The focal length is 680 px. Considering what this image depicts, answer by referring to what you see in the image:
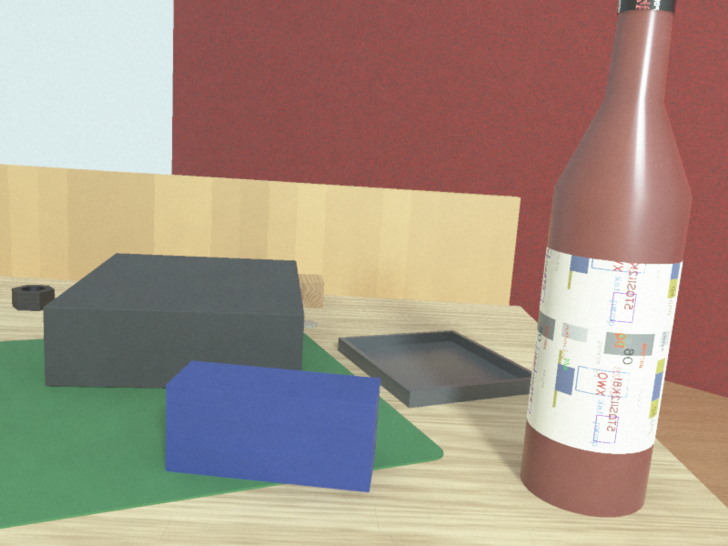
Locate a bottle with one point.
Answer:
(610,287)

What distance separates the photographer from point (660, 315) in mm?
378

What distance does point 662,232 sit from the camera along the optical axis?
0.366 meters

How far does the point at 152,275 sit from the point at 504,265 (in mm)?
547

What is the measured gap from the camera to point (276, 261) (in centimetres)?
76.1

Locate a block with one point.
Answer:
(272, 425)

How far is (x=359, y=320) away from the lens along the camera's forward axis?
2.589 feet

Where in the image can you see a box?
(172, 319)

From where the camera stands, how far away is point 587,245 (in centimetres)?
37.5

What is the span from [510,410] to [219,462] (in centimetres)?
24.8

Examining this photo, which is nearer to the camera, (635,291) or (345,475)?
(635,291)

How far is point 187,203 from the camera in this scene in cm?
98.3

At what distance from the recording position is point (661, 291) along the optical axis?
1.227 ft

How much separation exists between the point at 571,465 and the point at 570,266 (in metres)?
0.116

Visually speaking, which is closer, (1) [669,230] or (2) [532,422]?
(1) [669,230]

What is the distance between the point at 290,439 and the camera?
402 mm

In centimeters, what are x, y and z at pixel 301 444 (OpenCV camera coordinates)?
(-3.7, 10.1, 40.2)

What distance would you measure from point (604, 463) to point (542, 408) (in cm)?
4.5

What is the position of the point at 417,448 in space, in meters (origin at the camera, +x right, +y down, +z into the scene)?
(0.036, 0.120, 0.467)

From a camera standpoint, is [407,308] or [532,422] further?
[407,308]

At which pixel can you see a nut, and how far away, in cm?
(32, 297), 73.7 cm
